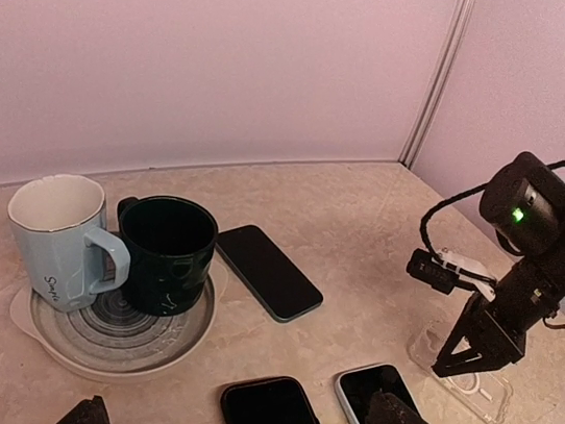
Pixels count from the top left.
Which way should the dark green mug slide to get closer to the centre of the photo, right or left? Right
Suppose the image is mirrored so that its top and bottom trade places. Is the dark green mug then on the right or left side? Left
